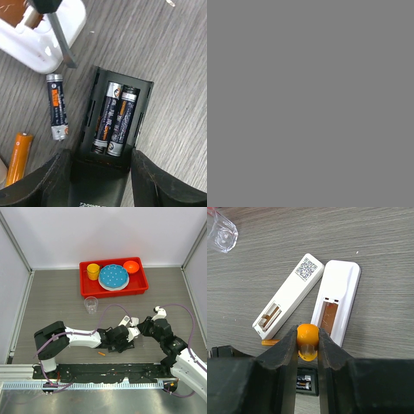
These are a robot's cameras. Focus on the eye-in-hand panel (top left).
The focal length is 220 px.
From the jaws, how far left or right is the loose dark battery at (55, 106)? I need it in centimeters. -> Left 2.8 cm.
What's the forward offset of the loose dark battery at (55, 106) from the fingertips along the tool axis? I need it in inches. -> 0.7 in.
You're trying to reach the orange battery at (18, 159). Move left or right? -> Left.
